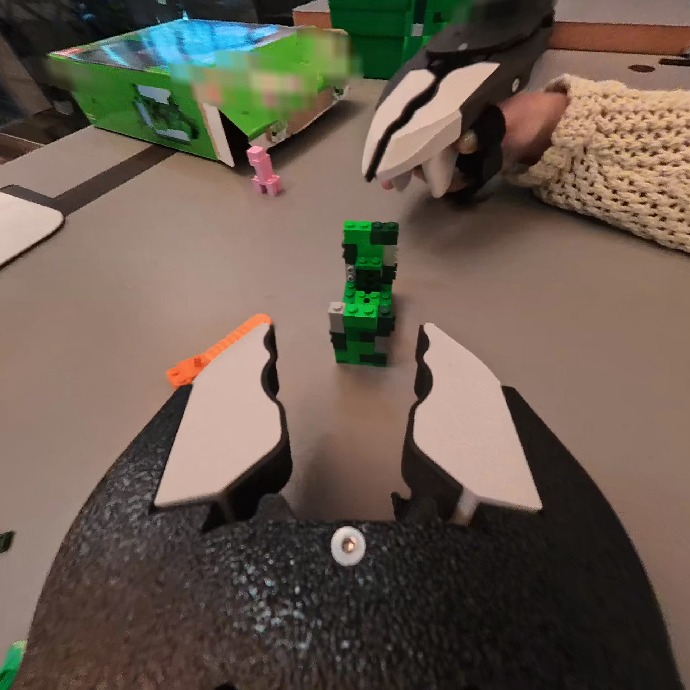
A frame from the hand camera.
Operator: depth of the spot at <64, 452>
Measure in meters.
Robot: About 0.163 m from the camera.
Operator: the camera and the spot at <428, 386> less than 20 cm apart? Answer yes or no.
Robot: Yes.
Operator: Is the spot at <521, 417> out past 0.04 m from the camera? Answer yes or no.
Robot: Yes.
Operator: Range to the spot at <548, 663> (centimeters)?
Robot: 3.8 cm from the camera.
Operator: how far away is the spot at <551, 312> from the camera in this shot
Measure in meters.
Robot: It's 0.200 m away.
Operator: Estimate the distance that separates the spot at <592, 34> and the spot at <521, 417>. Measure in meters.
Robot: Roughly 0.764 m in a straight line.
